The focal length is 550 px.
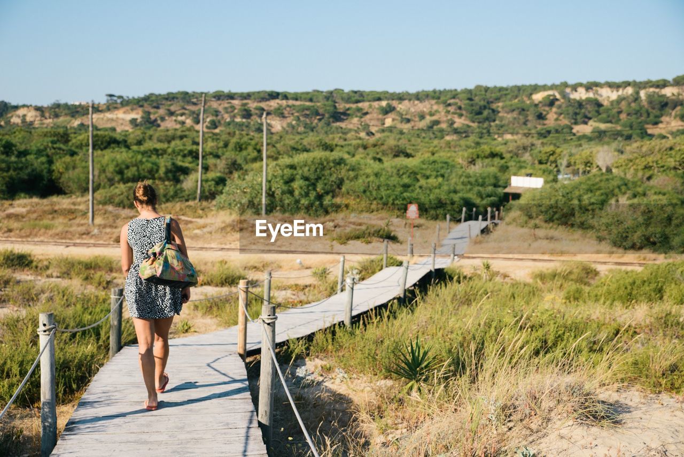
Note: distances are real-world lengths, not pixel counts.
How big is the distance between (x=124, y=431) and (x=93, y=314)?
5.00m

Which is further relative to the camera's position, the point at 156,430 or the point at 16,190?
the point at 16,190

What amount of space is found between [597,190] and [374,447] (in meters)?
27.5

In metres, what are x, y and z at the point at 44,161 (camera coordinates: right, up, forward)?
(-18.31, 4.12, 33.84)

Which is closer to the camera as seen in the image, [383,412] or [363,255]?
[383,412]

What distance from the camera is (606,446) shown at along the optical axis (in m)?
4.74

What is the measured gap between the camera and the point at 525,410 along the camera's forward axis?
5.12 metres

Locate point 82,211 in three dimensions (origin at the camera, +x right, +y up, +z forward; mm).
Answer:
(-12893, 863, 27359)

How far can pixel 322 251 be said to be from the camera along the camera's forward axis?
22469mm

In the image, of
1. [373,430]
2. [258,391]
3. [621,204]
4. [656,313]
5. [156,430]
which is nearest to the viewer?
[156,430]

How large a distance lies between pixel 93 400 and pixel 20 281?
1023 cm

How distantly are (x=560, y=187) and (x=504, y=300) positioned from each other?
21.1m

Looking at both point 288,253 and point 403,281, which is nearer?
point 403,281

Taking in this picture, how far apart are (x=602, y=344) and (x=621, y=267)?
1314 cm

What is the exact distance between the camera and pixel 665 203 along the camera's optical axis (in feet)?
85.5

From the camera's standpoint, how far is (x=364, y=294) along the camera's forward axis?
36.8 ft

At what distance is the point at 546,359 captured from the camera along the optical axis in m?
6.22

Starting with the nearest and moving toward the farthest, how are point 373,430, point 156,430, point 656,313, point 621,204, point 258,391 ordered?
point 156,430 → point 373,430 → point 258,391 → point 656,313 → point 621,204

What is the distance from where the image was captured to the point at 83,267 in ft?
49.8

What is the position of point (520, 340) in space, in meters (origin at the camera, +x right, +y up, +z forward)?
(1.99, -1.25, 6.13)

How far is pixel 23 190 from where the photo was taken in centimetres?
3200

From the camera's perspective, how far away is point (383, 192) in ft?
103

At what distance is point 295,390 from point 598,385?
3395 millimetres
